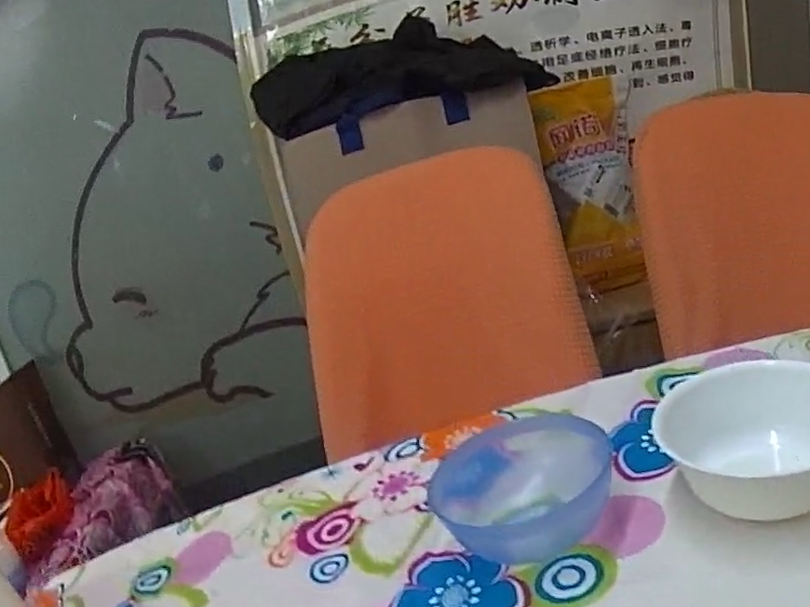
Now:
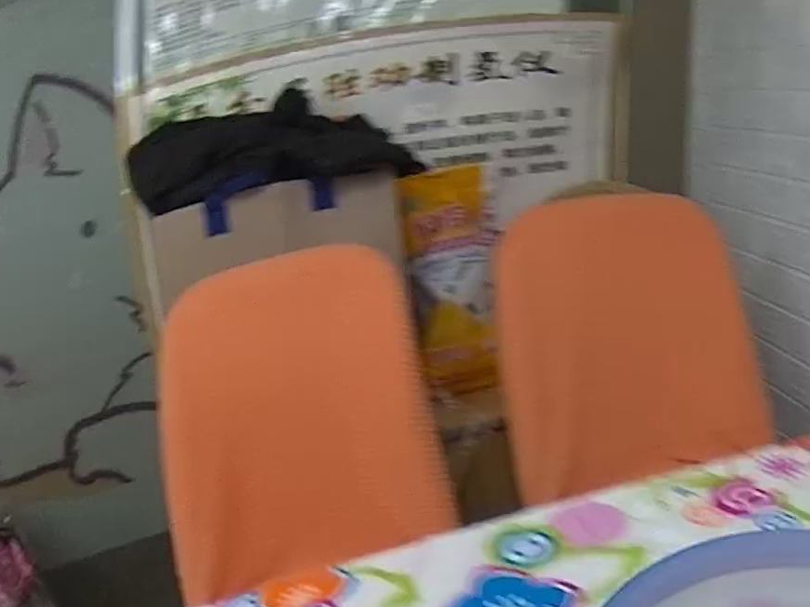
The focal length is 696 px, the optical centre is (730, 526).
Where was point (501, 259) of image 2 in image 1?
[636, 159]
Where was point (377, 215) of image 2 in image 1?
[512, 124]
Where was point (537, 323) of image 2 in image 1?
[678, 213]
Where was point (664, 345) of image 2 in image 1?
[802, 234]
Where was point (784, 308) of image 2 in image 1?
out of view
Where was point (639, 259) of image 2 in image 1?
[773, 152]
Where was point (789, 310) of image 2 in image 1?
out of view
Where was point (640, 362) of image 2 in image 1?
[779, 249]
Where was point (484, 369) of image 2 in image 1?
[626, 267]
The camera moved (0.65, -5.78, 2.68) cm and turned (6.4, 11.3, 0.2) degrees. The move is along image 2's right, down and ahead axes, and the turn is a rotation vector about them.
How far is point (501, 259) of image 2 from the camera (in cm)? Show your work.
Same point in image 1: (636, 159)
Lens distortion: too large to triangulate
Depth by eye ≈ 77.5 cm
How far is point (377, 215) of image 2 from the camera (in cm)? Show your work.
Same point in image 1: (512, 124)
Lens distortion: too large to triangulate
Depth by eye ≈ 86.3 cm
